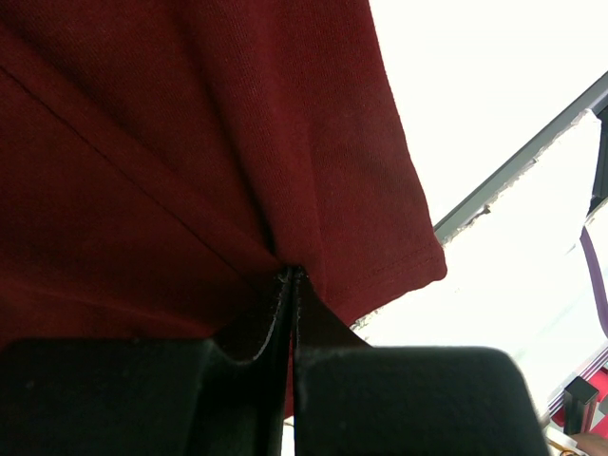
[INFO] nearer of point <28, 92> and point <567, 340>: point <28, 92>
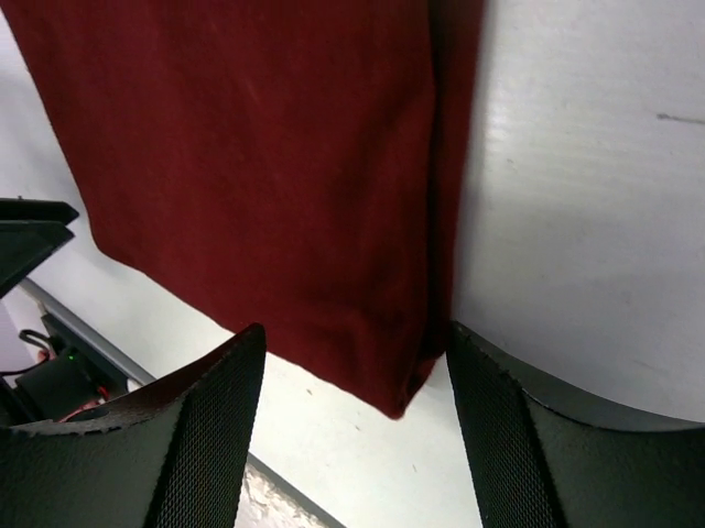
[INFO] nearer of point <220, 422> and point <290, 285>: point <220, 422>
